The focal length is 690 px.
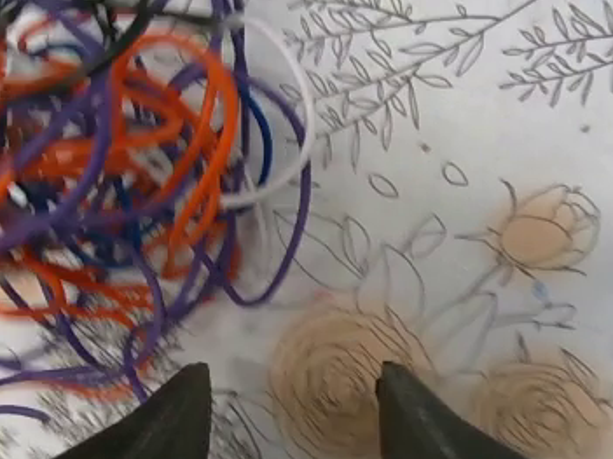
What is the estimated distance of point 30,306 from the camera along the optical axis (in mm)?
189

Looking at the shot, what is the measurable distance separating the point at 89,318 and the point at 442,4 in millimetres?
117

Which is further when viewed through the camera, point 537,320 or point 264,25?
point 264,25

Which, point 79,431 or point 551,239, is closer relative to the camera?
point 551,239

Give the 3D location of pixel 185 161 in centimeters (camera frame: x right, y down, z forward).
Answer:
(-2.5, -1.4, 14.1)

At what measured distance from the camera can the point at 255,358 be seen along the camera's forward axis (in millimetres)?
164

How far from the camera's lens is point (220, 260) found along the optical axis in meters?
0.164

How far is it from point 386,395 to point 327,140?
0.058 m

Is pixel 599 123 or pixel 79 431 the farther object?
pixel 79 431

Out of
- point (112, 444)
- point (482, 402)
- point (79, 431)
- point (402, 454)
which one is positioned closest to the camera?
point (112, 444)

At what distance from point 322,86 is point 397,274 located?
0.148 ft

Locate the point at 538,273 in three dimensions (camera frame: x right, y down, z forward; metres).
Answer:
(0.047, 0.009, 0.140)

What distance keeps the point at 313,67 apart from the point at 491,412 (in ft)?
0.279

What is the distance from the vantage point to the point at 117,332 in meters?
0.179

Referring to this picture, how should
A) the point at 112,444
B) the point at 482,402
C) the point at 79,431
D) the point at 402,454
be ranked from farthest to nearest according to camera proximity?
the point at 79,431, the point at 482,402, the point at 402,454, the point at 112,444

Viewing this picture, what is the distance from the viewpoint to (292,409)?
161 millimetres

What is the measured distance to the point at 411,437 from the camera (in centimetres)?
11.4

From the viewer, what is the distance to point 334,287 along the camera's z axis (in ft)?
0.513

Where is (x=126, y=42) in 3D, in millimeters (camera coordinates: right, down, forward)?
(-45, -46, 174)

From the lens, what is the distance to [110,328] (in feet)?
0.590

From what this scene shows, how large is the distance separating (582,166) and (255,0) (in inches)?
3.18

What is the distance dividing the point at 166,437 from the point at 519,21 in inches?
4.09

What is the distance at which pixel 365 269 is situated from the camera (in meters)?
0.153
